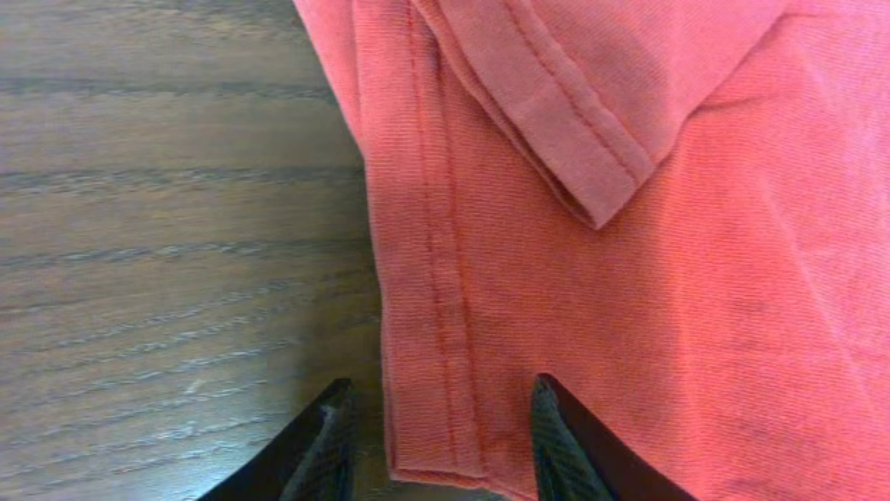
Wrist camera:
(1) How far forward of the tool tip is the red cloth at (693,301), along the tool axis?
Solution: Approximately 17 mm.
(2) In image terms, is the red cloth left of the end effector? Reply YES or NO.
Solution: NO.
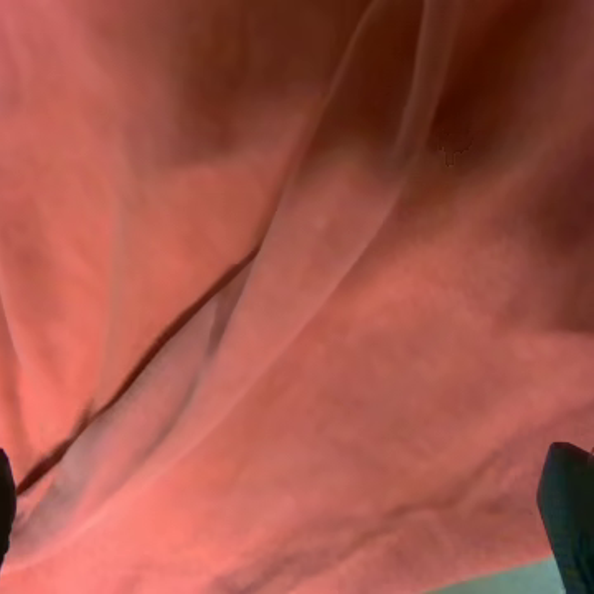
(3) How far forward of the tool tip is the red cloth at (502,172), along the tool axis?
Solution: Approximately 45 mm.
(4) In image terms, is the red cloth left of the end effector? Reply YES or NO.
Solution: NO.
